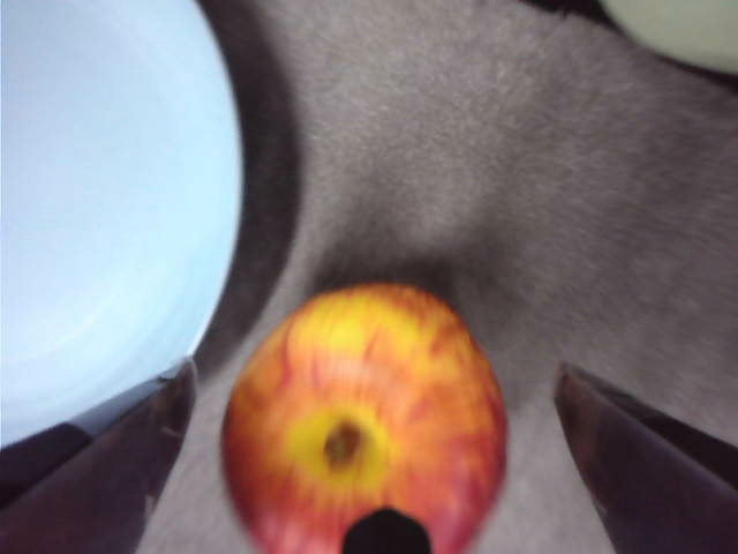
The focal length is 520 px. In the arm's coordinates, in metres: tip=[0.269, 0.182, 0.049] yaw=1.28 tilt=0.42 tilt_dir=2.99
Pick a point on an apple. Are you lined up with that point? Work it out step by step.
Apple: at (363, 404)
Going straight down, the gripper lands at: (377, 375)
Gap right in the picture ≈ -0.001 m
Gap up in the picture ≈ -0.002 m
Picture right, in the arm's axes = (cos(yaw), sin(yaw)) = (cos(1.28), sin(1.28)) = (0.287, 0.958)
Picture up, in the arm's axes = (-sin(yaw), cos(yaw)) = (-0.958, 0.287)
Move = gap right * picture right + gap up * picture up = -0.001 * (0.287, 0.958) + (-0.002) * (-0.958, 0.287) = (0.002, -0.002) m
Goal = tip + move = (0.269, 0.182) + (0.002, -0.002) = (0.271, 0.180) m
Distance to move = sqrt(0.002^2 + (-0.002)^2) = 0.003 m
Lined up (within 0.02 m)? 0.003 < 0.02, so yes
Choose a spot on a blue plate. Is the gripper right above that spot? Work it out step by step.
Blue plate: at (93, 208)
Going straight down, the gripper lands at: (377, 375)
Gap right in the picture ≈ -0.096 m
Gap up in the picture ≈ 0.049 m
Picture right, in the arm's axes = (cos(yaw), sin(yaw)) = (cos(1.28), sin(1.28)) = (0.287, 0.958)
Picture up, in the arm's axes = (-sin(yaw), cos(yaw)) = (-0.958, 0.287)
Move = gap right * picture right + gap up * picture up = -0.096 * (0.287, 0.958) + 0.049 * (-0.958, 0.287) = (-0.074, -0.078) m
Goal = tip + move = (0.269, 0.182) + (-0.074, -0.078) = (0.195, 0.104) m
Distance to move = sqrt((-0.074)^2 + (-0.078)^2) = 0.108 m
Lined up (within 0.02 m)? 0.108 >= 0.02, so no
